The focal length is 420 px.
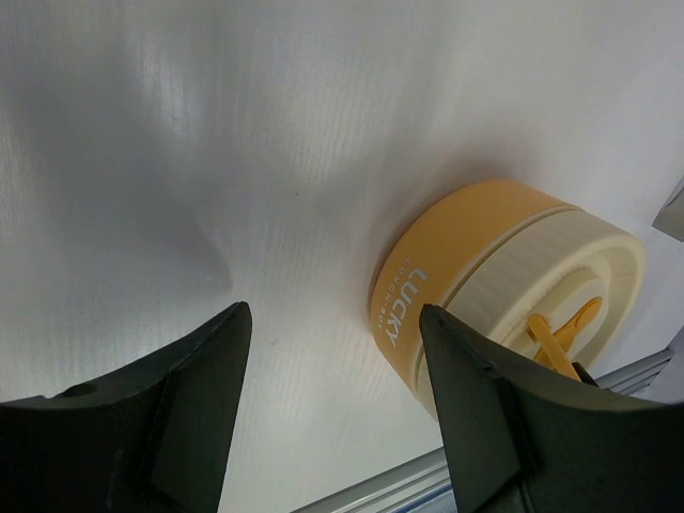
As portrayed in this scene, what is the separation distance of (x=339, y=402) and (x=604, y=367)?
41.7 cm

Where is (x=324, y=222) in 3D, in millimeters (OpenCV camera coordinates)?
(-8, -15, 165)

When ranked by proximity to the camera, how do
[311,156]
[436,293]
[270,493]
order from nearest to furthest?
[311,156] → [436,293] → [270,493]

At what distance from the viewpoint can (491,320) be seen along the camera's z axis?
0.154 meters

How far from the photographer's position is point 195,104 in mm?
118

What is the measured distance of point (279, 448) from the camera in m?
0.234

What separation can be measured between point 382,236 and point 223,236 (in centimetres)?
7.1

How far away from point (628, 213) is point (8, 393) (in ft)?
1.220

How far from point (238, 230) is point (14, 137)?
67mm

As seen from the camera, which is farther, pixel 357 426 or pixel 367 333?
pixel 357 426

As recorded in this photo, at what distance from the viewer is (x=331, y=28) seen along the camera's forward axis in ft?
0.414

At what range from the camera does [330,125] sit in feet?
0.472

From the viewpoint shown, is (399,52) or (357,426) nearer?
(399,52)

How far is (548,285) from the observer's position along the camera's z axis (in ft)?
0.505

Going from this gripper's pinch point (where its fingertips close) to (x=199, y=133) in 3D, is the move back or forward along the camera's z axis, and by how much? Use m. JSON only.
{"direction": "back", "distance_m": 0.026}

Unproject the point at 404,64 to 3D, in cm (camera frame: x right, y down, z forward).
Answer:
(2.1, -6.9, 14.6)

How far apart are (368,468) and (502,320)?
0.210 meters

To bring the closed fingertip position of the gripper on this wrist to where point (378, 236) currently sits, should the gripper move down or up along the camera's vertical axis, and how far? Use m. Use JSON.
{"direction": "up", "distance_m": 0.030}

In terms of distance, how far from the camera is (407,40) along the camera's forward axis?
0.463ft

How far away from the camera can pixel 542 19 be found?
16.6 cm

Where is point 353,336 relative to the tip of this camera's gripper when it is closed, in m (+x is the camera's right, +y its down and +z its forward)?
(0.007, 0.020, 0.065)

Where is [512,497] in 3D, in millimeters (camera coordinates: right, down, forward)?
(31, 43, 75)

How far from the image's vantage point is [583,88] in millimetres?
202

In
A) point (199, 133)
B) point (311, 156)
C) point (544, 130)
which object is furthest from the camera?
point (544, 130)

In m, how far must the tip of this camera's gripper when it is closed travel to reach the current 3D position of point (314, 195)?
0.045

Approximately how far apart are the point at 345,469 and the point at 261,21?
277 millimetres
